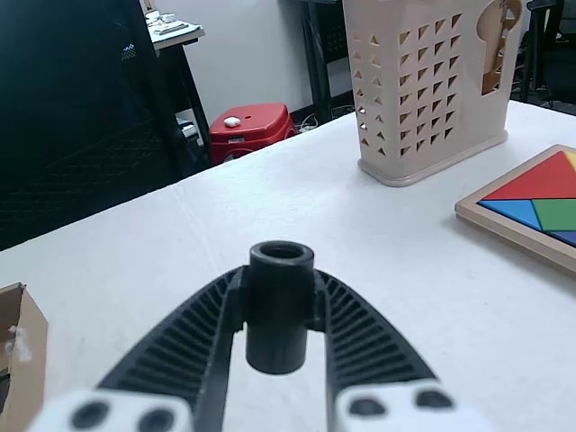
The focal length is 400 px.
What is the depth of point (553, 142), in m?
0.339
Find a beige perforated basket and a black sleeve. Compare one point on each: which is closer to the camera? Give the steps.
Beige perforated basket: at (432, 81), depth ≈ 29.3 cm
Black sleeve: at (280, 271), depth ≈ 12.1 cm
Comparison: 12.1 < 29.3
Answer: black sleeve
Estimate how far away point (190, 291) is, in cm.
29.2
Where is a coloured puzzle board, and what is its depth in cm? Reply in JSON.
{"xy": [540, 193], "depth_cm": 27.1}
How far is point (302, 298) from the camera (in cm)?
12.4
